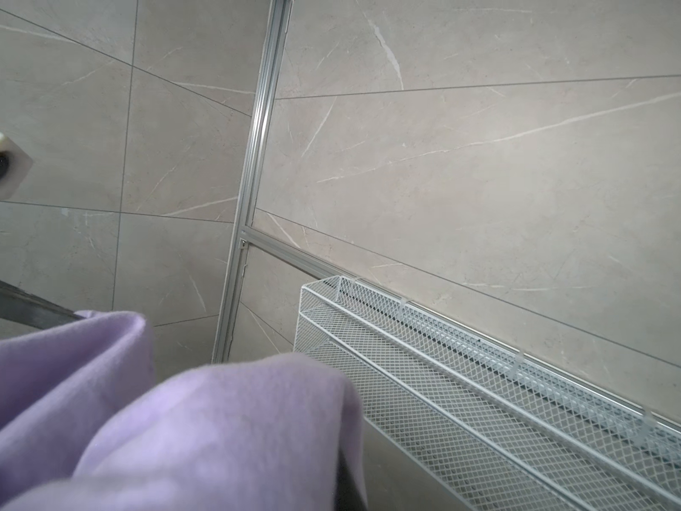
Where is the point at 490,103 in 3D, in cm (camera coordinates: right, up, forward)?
(19.5, 18.9, 41.2)

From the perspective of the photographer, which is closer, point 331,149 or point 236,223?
point 331,149

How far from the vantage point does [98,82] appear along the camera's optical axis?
0.44 m

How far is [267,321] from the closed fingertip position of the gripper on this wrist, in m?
0.64

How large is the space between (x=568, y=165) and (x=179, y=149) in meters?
0.65

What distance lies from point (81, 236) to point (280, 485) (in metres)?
0.64

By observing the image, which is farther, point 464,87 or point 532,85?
point 464,87

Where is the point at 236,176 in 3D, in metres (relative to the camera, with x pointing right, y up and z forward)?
(-0.268, 0.186, 0.694)

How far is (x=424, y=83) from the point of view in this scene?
1.523ft

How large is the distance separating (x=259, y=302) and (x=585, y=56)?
68.2 centimetres

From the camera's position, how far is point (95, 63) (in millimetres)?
430

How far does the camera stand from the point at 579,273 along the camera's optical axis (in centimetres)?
35.8

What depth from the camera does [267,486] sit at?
0.199 feet

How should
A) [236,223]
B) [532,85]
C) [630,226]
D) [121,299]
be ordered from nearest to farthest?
[630,226] → [532,85] → [121,299] → [236,223]

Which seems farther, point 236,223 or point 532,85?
point 236,223

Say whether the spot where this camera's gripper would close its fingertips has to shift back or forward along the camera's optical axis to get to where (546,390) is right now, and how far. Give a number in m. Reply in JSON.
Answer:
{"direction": "forward", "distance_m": 0.257}

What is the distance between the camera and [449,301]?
0.44 metres

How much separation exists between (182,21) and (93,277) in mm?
501

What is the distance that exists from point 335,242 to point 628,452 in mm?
434

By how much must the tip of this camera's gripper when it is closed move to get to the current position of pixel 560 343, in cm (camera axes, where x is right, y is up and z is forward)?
(26.5, -4.5, 27.6)

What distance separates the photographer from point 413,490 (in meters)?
0.48

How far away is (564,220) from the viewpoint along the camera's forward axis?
14.39 inches

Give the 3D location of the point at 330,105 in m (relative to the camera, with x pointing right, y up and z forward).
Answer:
(-0.026, 0.282, 0.575)

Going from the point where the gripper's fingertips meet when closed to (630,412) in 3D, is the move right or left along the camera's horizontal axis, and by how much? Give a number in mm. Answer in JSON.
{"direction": "right", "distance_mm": 287}

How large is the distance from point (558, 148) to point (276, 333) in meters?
0.59

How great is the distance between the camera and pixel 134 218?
54.1 centimetres

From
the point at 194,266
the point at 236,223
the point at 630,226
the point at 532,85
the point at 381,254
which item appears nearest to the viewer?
the point at 630,226
